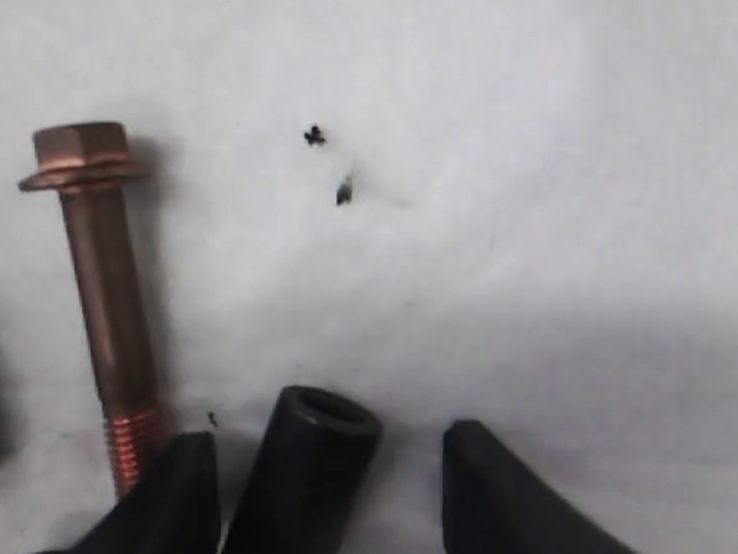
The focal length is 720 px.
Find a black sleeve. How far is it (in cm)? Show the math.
Pixel: (294, 519)
Opposite edges: (244, 489), (347, 528)
Apparent size = √((347 − 244)² + (528 − 489)²) = 110 px
Physical size ≈ 1.8 cm
Distance from the camera = focal length × physical size ÷ apparent size = 720 × 1.8 ÷ 110 = 11.8 cm
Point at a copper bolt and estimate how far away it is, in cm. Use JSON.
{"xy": [105, 307], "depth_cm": 11.9}
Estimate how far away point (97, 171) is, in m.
0.114
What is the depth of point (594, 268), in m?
0.120
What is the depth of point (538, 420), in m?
0.122
